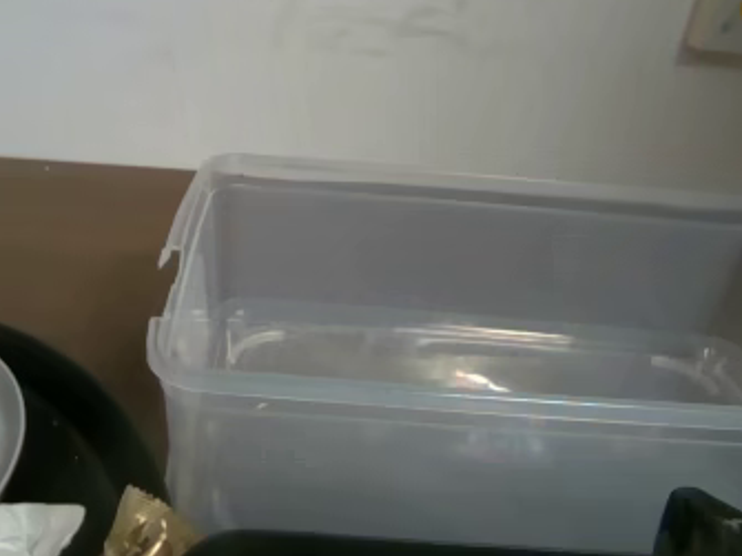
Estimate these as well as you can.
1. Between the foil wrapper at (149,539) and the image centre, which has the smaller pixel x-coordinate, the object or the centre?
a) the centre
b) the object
b)
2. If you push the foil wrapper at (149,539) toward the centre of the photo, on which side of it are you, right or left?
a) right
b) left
b)
